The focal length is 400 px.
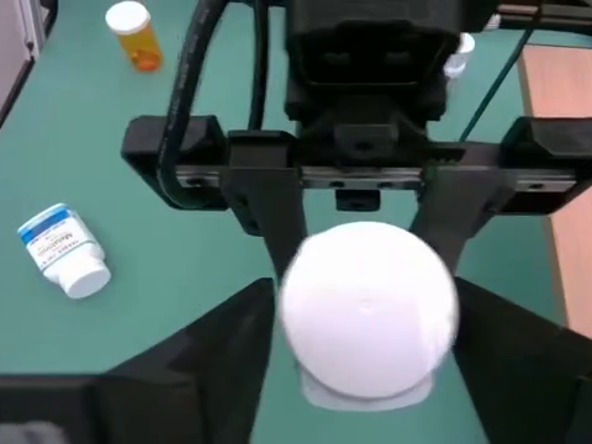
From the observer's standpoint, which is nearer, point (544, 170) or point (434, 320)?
point (434, 320)

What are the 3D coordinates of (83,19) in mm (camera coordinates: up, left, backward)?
(264, 276, -531)

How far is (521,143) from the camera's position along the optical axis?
14.4 centimetres

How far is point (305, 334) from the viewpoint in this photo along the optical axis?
85mm

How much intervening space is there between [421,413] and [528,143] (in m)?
0.279

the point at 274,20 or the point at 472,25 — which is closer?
the point at 472,25

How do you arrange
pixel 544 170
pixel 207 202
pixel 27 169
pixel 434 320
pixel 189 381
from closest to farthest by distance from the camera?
pixel 189 381
pixel 434 320
pixel 544 170
pixel 207 202
pixel 27 169

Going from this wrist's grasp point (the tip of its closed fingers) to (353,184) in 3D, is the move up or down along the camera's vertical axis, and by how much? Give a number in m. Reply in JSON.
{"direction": "up", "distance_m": 0.035}

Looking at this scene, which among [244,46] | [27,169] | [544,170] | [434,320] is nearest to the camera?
[434,320]

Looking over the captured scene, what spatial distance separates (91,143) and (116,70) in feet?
0.344

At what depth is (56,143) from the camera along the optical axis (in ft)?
1.504

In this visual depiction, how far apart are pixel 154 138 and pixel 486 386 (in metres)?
0.137

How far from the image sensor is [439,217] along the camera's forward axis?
0.475 ft

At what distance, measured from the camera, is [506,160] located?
15.7cm

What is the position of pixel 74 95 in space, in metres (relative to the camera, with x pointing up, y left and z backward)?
(0.150, 0.261, -0.485)

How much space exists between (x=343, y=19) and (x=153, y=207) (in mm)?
357

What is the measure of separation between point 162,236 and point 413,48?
34.7 centimetres

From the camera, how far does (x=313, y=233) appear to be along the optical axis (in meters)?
0.409

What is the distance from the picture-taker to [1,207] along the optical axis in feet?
1.398

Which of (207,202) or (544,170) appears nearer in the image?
(544,170)

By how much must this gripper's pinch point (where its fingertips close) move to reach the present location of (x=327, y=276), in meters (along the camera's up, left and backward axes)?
(0.007, 0.010, 0.023)

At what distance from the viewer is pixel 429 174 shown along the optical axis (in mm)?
143

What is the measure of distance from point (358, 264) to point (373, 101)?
87mm

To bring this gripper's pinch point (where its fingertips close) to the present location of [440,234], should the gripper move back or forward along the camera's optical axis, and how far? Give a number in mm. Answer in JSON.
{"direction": "forward", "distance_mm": 37}

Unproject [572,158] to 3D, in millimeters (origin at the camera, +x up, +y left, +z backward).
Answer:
(23, -100, -137)

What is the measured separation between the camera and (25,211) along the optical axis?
42.5 centimetres

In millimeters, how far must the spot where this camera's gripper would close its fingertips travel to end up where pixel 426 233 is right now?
52
